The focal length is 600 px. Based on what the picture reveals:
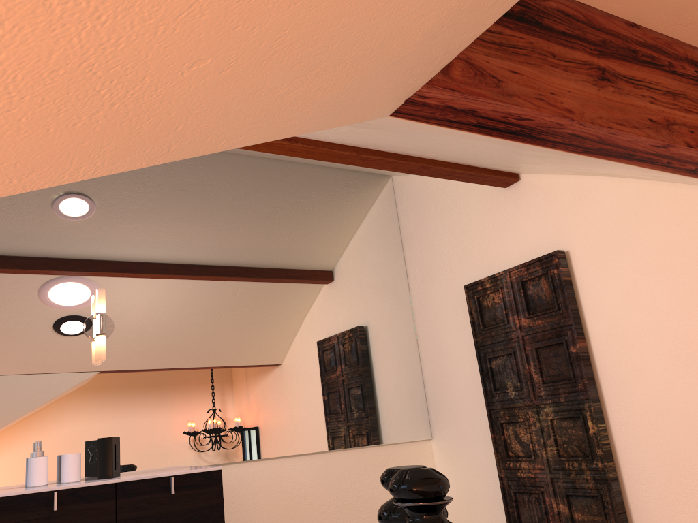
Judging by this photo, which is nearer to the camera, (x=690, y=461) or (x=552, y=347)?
(x=690, y=461)

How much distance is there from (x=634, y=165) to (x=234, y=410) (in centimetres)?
211

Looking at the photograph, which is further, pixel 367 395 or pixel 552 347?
pixel 367 395

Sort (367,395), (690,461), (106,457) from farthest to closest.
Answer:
(367,395) > (106,457) > (690,461)

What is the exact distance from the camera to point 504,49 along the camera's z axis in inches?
50.9

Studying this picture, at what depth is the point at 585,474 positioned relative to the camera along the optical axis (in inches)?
99.3

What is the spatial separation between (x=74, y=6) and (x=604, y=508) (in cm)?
264

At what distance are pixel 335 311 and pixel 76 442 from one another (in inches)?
57.6

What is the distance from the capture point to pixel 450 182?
3.43m

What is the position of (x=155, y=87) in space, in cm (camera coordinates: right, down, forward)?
(-16, -17, 51)

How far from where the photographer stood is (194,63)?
0.51m

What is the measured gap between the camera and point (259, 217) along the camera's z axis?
336 cm

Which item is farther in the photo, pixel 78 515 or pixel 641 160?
pixel 78 515

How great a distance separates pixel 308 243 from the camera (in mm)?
3464

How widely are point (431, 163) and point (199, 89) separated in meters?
2.22

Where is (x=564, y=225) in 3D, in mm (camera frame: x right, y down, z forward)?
(966, -272, 2713)

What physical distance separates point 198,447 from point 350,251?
1413 millimetres

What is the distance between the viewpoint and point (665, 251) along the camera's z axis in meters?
2.29

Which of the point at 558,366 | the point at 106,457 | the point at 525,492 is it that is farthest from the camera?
the point at 525,492

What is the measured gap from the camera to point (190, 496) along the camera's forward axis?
243 cm

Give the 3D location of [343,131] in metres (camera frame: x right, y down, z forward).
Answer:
(-0.02, -0.51, 2.02)

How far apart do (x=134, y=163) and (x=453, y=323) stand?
2.84m

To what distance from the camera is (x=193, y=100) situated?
1.90ft
